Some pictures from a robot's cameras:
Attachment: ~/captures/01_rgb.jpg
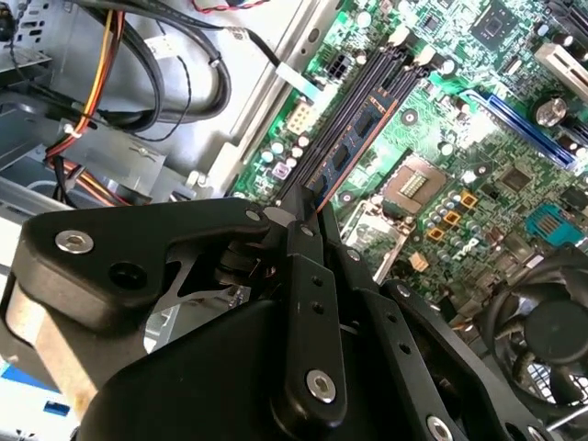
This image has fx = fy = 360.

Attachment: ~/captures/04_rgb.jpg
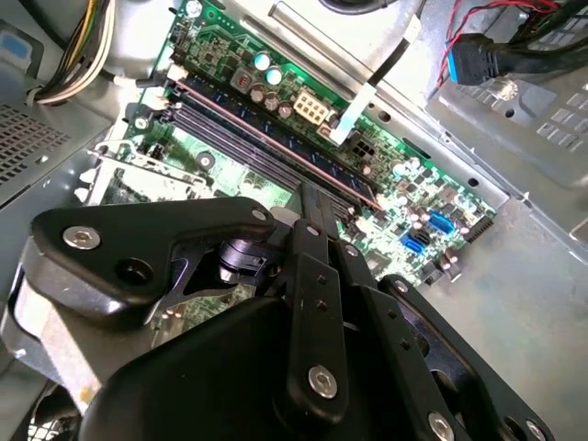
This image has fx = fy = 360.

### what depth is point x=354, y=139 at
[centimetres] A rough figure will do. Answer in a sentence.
Its depth is about 22 cm.

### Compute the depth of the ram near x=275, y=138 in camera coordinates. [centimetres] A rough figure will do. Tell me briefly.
20 cm from the camera.

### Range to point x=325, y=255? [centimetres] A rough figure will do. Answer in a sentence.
Point x=325, y=255 sits about 11 cm away.

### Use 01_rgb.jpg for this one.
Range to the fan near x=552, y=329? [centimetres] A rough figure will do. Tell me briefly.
24 cm or so.

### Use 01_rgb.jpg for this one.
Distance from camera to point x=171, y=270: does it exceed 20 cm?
No

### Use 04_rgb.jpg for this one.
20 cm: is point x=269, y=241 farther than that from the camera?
No

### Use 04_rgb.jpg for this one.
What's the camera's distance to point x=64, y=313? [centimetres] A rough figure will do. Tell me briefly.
Depth: 6 cm.

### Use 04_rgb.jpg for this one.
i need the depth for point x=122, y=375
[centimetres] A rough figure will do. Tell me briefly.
6 cm.

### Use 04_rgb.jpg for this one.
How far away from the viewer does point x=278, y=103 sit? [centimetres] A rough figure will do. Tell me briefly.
Approximately 21 cm.

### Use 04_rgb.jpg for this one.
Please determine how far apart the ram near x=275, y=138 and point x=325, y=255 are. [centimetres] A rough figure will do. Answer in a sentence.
The distance is about 11 cm.

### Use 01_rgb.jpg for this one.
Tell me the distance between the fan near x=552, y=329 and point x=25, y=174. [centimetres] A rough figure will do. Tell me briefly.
roughly 38 cm

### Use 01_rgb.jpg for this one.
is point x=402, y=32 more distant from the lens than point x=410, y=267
No

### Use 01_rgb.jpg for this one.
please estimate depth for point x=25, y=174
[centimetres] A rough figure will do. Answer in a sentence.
Point x=25, y=174 sits about 25 cm away.

